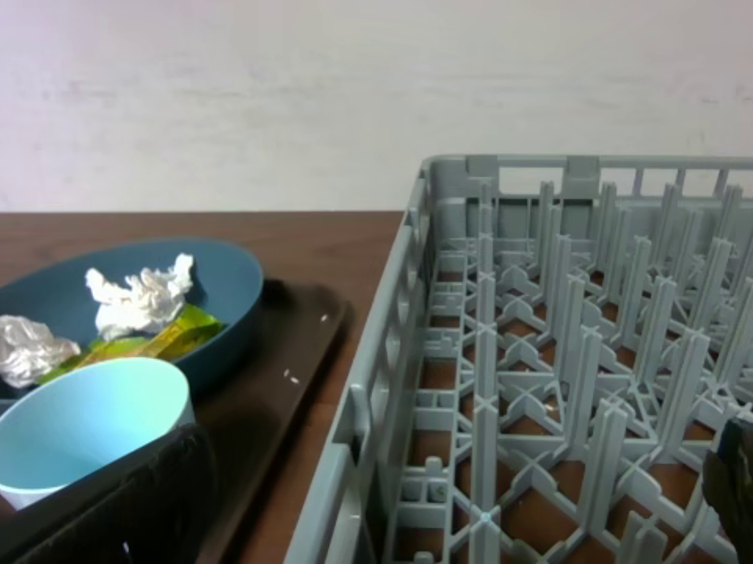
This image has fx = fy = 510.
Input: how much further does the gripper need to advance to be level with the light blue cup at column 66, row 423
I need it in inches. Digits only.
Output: 4.4
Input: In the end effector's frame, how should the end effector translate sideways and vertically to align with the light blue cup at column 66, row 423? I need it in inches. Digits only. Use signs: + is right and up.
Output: [-7.2, -3.5]
